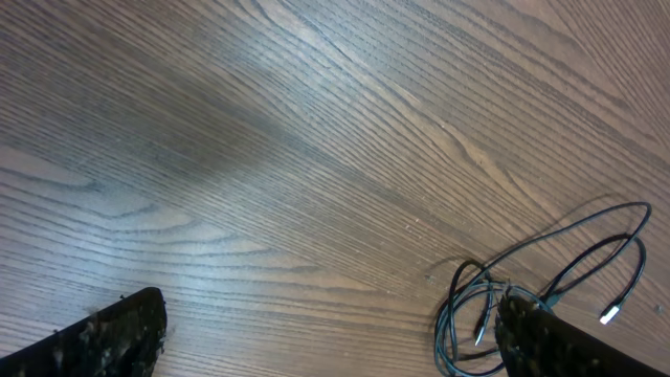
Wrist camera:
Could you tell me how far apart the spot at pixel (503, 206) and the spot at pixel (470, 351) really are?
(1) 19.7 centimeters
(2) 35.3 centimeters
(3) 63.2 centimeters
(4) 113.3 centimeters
1
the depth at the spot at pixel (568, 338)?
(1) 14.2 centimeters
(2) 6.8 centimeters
2
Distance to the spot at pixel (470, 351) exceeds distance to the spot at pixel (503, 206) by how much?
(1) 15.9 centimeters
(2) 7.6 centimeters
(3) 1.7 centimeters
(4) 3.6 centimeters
2
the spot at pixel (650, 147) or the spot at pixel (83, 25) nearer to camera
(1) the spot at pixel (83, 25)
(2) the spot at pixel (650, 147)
1
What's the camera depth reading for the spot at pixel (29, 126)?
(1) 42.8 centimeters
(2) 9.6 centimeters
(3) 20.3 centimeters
3
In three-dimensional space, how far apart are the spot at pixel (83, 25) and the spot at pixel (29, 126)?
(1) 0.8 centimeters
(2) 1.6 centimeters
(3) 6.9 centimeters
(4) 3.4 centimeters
3
